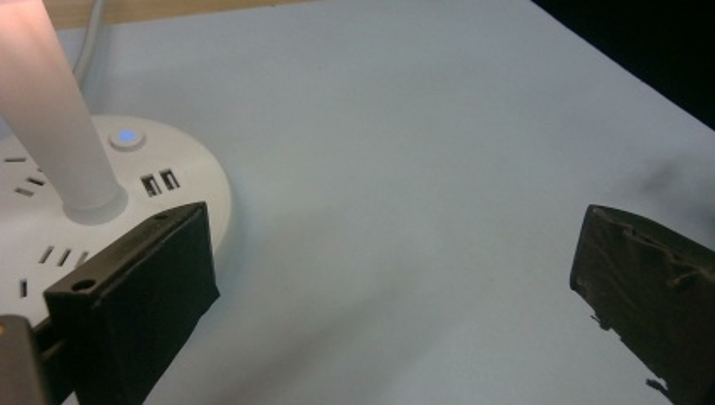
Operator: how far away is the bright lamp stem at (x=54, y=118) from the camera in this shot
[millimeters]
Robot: About 117mm.
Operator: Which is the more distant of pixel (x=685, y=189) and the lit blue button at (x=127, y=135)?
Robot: Pixel (x=685, y=189).
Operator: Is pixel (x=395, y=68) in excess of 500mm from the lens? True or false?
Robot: False.
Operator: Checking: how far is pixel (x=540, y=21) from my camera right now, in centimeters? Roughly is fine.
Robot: About 51cm.
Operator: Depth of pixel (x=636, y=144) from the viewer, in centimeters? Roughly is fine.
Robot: About 38cm.
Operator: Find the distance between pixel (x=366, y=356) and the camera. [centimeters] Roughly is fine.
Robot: About 19cm.
